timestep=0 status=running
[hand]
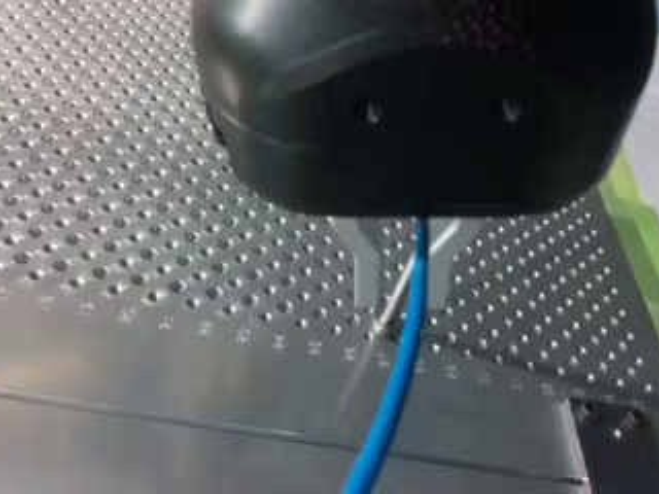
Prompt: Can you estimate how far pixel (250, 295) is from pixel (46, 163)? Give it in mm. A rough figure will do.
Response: around 152 mm

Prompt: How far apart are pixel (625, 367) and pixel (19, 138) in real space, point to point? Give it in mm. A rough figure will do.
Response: around 404 mm

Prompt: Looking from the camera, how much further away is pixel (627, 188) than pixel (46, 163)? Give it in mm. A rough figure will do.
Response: around 148 mm

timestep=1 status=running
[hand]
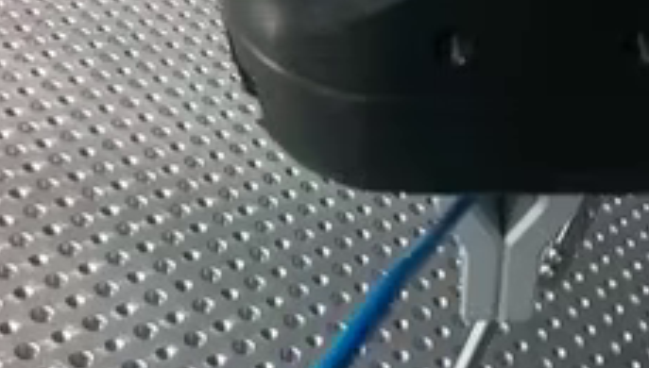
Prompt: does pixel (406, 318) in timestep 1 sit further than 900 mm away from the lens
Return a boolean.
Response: false

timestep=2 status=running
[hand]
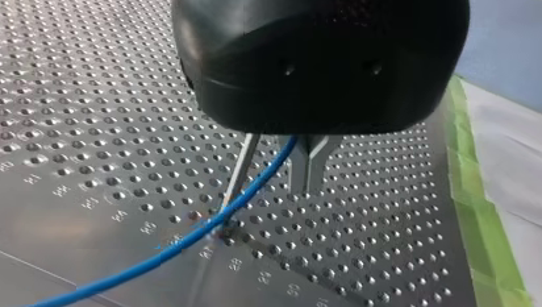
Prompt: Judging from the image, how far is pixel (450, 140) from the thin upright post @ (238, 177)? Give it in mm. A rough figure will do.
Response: around 366 mm

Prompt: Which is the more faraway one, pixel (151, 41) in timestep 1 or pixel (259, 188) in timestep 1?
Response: pixel (151, 41) in timestep 1

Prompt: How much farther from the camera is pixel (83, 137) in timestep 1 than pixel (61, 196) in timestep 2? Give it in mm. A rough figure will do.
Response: 209 mm

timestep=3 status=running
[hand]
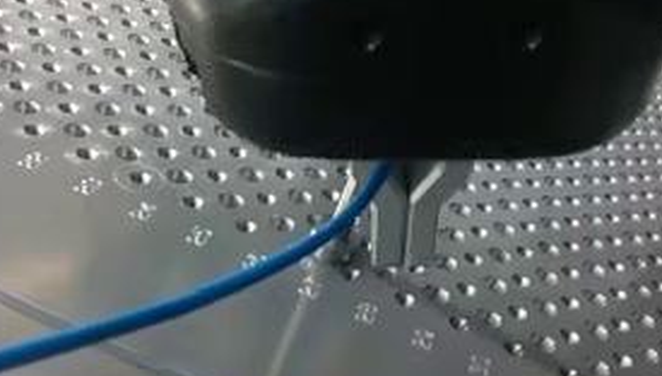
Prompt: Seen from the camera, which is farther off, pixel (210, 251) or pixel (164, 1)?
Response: pixel (164, 1)

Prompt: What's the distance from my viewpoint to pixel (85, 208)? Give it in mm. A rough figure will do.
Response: around 233 mm

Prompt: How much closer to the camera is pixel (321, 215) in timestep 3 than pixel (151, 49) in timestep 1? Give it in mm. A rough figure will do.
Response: 271 mm

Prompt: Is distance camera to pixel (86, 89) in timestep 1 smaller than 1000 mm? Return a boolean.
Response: true

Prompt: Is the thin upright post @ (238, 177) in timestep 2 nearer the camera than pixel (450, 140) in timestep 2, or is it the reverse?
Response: the thin upright post @ (238, 177) in timestep 2

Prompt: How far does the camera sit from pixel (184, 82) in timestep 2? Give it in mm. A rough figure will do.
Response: around 411 mm

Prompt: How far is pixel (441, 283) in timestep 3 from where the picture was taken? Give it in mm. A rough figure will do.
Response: around 259 mm

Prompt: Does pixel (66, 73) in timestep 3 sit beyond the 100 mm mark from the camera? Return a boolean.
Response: true

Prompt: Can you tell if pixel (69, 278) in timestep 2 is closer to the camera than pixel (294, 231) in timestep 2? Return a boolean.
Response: true

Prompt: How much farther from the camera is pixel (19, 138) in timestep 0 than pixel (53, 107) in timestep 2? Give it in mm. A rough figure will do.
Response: 84 mm

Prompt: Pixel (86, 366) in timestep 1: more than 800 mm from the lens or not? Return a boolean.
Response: false

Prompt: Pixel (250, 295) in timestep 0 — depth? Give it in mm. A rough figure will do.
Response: around 356 mm

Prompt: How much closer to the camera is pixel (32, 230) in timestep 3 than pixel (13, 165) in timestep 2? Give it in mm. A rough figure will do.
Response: 40 mm

